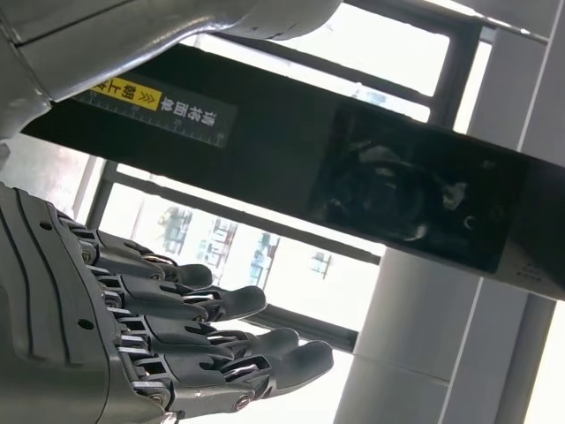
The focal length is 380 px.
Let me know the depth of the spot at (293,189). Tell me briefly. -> About 437 millimetres.
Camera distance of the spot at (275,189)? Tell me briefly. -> Roughly 433 millimetres.
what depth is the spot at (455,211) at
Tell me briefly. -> Roughly 472 millimetres from the viewpoint.
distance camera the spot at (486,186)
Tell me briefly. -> Roughly 476 millimetres.
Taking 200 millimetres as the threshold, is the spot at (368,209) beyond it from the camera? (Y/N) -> Y.
